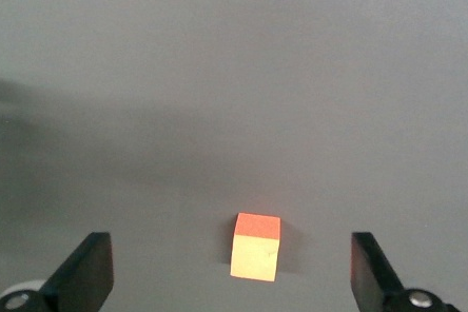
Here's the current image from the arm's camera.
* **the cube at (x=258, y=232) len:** 83 millimetres
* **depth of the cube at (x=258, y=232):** 548 millimetres
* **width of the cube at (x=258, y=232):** 58 millimetres
